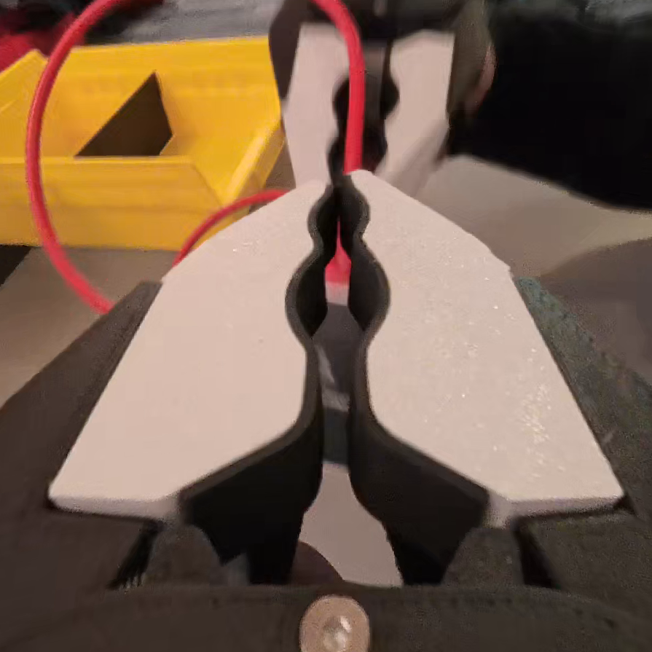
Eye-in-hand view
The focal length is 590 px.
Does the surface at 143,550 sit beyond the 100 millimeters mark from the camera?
No.
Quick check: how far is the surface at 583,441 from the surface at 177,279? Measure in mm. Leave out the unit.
62
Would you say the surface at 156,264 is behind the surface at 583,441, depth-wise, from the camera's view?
Yes.
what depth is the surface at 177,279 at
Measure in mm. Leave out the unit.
94
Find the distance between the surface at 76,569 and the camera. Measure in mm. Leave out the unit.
62
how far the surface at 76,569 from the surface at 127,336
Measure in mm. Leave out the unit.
32
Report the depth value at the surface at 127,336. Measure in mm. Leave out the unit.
85
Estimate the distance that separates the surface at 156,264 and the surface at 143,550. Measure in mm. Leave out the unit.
455
